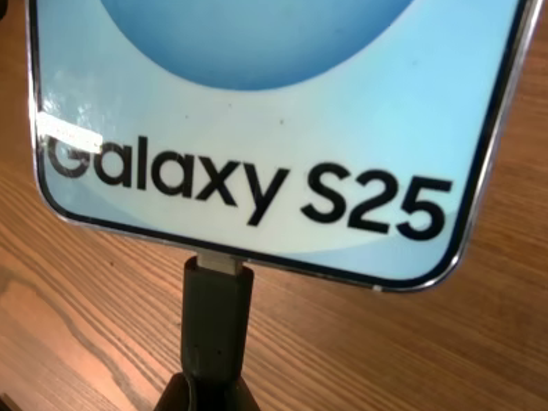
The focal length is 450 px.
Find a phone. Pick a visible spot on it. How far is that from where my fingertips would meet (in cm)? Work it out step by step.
Where the fingertips would meet: at (207, 394), depth: about 9.5 cm
Phone: at (266, 114), depth: about 6.8 cm
Forward = object depth - fingertip depth = 6.8 - 9.5 = -2.7 cm
Right of the fingertips: about 0.9 cm
Down from the fingertips: about -5.2 cm
Straight-line distance = sqrt(forward^2 + right^2 + down^2) = sqrt((-2.7)^2 + 0.9^2 + (-5.2)^2) = 5.9 cm
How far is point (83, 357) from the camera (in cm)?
45.8
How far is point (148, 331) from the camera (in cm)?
42.8
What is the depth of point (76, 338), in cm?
46.8
